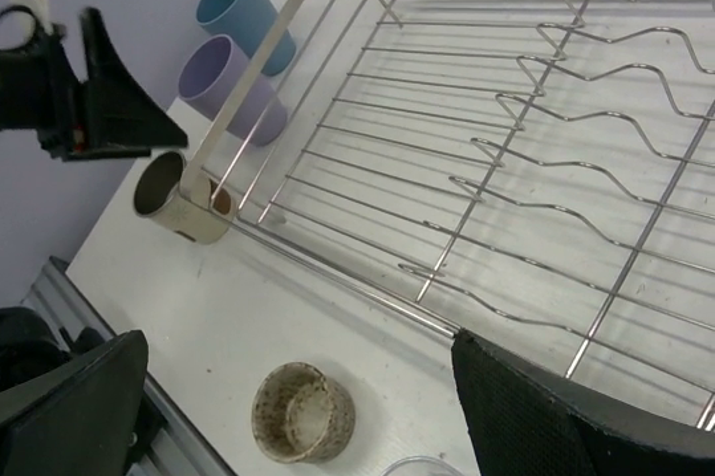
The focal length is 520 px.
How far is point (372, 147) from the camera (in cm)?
48.3
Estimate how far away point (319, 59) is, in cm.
58.3
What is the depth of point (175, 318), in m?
0.554
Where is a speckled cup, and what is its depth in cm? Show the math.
Position in the image: (304, 411)
Edges: (252, 412), (354, 412)
Span in pixels = 354 - 252 = 102 px
Physical span ≈ 7.7 cm
Depth = focal length × physical span / span in pixels = 520 × 7.7 / 102 = 39.3 cm
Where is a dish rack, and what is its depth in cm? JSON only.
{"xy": [490, 163], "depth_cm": 40.0}
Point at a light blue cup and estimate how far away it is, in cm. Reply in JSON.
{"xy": [235, 9], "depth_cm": 53.9}
